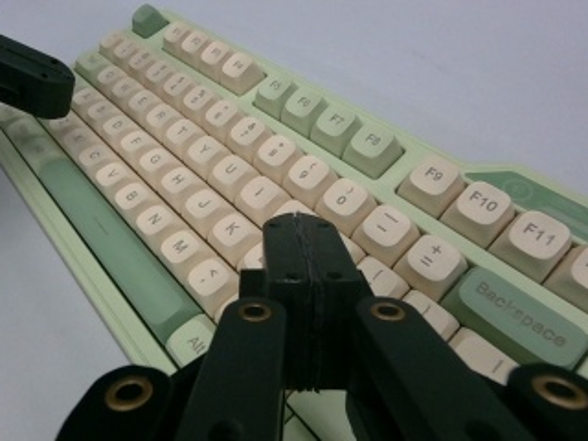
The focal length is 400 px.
**Give me the depth of the spot at (127,184).**
17.4 cm

**Give me the depth of the spot at (517,140).**
20.6 cm

**Give me the depth of the spot at (370,250).**
14.4 cm

**Give me the depth of the spot at (381,74).**
24.6 cm

**Give me the depth of the spot at (509,260).**
13.5 cm

**Give me the depth of the spot at (179,239).**
15.3 cm

**So how far away from us is the spot at (149,340) in this picture?**
13.6 cm

